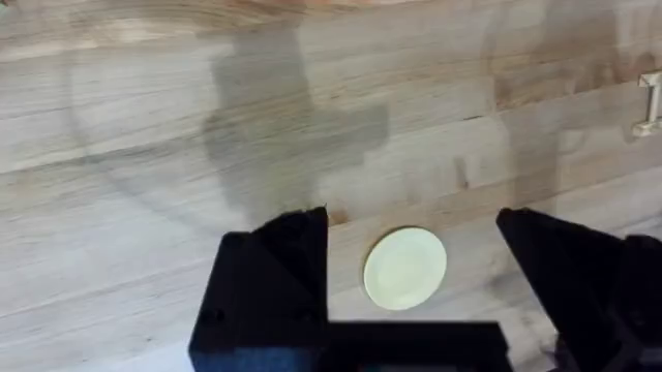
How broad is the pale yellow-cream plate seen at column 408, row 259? 11.4 cm
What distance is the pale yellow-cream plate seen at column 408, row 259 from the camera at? 48.3 cm
